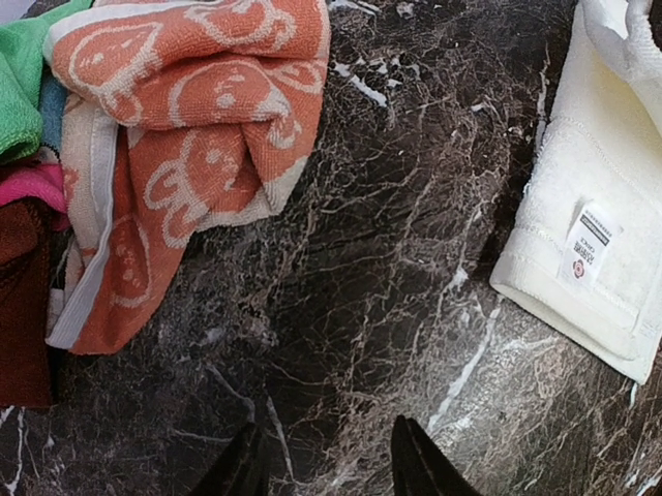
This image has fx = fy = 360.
1. Which side of the image, left or right, is nearer to the orange towel at (x=212, y=85)?
left
2. Does the right half of the photo contain more or less of the cream-white towel at (x=580, y=262) than the left half?
more
3. Starting from the centre of the picture, which direction leads away from the cream-white towel at (x=580, y=262), right or left?
left
4. Which side should I shove the orange towel at (x=212, y=85) from, left or right, so it slides out of the frame across the closer side edge?
right
